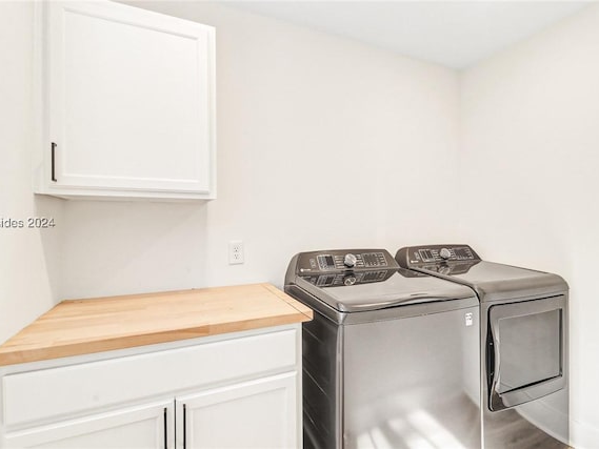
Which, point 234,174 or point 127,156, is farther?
point 234,174

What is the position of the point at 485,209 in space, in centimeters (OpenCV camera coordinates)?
(135, -11, 223)

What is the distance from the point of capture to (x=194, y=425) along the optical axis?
3.58 feet

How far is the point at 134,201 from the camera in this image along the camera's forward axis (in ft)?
5.12

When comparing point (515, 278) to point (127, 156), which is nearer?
point (127, 156)

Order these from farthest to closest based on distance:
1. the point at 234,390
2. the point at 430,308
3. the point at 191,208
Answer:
the point at 191,208
the point at 430,308
the point at 234,390

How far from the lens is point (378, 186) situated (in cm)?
215

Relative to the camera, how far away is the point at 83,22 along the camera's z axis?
1233 millimetres

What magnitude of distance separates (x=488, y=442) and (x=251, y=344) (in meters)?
1.27

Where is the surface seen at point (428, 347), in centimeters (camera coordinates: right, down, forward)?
(57, 54, 136)

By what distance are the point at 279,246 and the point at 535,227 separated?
159 cm

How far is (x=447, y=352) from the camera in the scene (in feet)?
4.56

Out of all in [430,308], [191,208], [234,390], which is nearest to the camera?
[234,390]

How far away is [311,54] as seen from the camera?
1.94m

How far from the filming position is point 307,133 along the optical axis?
194cm

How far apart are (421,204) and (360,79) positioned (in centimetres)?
99

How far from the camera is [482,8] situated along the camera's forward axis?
5.57 ft

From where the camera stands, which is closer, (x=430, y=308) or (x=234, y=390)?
(x=234, y=390)

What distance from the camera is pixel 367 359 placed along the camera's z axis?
1.26 metres

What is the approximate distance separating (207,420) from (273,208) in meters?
1.09

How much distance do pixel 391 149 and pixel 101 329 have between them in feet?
6.35

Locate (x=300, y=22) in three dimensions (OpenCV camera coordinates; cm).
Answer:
(1, -121, 188)

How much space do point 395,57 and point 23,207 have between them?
7.39ft
